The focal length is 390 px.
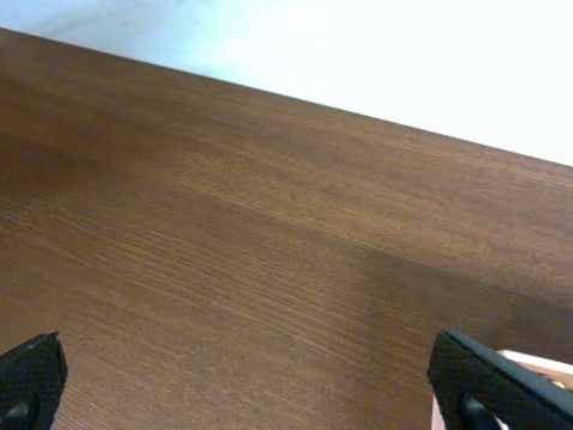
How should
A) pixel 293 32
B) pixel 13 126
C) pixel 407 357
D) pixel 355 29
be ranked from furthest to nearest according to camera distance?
pixel 13 126
pixel 293 32
pixel 355 29
pixel 407 357

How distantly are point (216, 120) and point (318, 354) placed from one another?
0.269m

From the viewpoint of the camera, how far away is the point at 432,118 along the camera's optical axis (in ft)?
1.359

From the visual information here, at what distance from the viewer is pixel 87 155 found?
0.411 metres

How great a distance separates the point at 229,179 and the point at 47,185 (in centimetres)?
19.8

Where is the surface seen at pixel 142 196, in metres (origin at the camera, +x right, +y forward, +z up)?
(-0.149, 0.389, 0.019)

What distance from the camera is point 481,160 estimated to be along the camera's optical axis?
0.412 meters

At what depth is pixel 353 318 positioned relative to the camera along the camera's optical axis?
0.338m

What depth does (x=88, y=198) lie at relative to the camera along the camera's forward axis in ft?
1.270

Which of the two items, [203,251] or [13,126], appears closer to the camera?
[203,251]

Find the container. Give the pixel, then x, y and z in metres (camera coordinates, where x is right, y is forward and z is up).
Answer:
(572, 370), at (0.159, 0.230, -0.087)

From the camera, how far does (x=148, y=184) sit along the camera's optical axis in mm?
395

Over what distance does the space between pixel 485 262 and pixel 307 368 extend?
18.6cm

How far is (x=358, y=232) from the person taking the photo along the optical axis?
1.229 feet

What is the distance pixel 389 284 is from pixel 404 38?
0.709 ft

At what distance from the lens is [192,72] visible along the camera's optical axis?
0.465 meters

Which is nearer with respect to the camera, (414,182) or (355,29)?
(355,29)

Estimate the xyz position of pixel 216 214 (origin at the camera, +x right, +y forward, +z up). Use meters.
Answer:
(-0.070, 0.380, 0.001)
